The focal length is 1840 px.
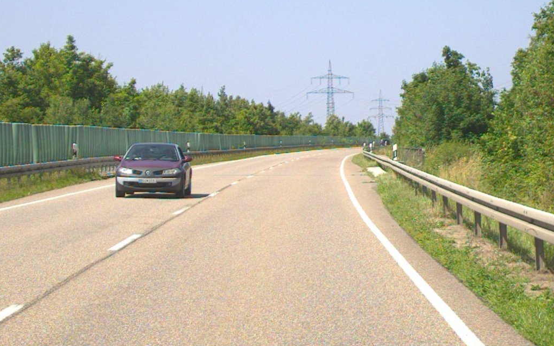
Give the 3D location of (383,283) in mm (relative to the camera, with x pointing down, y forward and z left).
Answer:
(1136, 19118, -1099)

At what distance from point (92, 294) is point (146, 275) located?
97.4 inches

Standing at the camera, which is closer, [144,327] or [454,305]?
[144,327]

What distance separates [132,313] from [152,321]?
0.63 m

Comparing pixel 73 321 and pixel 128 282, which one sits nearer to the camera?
pixel 73 321

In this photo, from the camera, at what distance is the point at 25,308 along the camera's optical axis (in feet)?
52.9

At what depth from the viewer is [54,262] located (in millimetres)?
21428

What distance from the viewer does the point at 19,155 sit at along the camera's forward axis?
51064mm

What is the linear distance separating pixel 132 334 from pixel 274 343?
47.7 inches

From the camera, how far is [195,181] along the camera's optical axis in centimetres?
4777

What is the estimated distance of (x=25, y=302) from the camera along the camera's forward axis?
16.6m

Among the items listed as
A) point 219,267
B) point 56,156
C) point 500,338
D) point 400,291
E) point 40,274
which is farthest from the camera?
point 56,156

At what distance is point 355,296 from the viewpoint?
57.4 ft

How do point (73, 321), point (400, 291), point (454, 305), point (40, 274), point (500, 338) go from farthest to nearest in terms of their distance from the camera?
point (40, 274)
point (400, 291)
point (454, 305)
point (73, 321)
point (500, 338)

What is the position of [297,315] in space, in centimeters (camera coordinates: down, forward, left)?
(119, 1560, -17)

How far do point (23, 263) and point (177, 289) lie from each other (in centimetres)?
379

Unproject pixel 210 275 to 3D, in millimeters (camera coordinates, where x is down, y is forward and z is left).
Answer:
(1097, 19777, 716)

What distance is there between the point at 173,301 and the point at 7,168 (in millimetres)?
31426

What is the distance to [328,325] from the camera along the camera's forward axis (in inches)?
583

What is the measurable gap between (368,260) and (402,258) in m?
0.73

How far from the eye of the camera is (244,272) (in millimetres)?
20128

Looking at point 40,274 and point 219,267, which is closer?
point 40,274

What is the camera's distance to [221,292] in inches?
694
